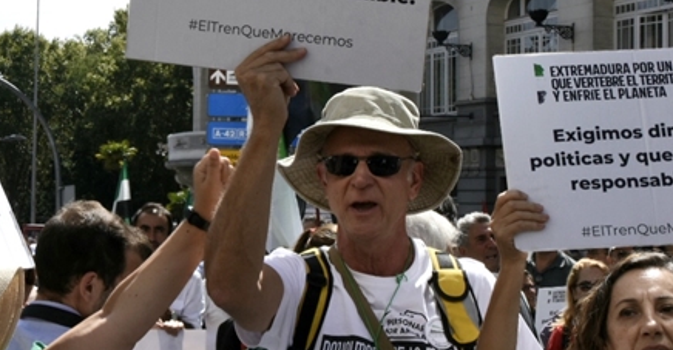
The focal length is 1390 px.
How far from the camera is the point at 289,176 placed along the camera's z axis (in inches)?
141

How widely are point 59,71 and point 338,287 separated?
240ft

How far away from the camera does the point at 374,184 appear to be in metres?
3.25

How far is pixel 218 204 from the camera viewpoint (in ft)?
9.73

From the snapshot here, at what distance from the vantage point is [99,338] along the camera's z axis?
9.45ft

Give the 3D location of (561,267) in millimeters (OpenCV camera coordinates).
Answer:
(1330, 549, 8339)

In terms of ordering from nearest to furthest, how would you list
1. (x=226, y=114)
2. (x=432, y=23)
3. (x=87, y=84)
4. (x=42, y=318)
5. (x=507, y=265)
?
(x=507, y=265) → (x=42, y=318) → (x=226, y=114) → (x=432, y=23) → (x=87, y=84)

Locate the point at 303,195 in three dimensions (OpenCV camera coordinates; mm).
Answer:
(-88, 53, 3668)

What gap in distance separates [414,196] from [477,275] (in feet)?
0.86

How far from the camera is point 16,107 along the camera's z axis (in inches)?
2848

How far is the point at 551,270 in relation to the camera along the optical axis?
831 centimetres

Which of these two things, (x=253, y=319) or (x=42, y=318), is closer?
(x=253, y=319)

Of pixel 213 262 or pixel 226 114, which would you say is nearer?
pixel 213 262

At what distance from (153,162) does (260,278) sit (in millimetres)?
55993

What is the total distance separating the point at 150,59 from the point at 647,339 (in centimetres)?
124

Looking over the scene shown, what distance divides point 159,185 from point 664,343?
54.7 meters

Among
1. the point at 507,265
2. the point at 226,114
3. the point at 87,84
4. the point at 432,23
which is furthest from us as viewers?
the point at 87,84

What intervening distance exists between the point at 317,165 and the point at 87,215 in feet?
3.50

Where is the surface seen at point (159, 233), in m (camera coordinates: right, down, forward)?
(-1.20, 0.40, 9.39)

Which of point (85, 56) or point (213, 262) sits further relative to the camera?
point (85, 56)

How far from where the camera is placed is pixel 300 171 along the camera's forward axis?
3.59 m

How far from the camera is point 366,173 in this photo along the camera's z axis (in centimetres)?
326

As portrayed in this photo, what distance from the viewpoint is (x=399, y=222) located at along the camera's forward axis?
324 cm
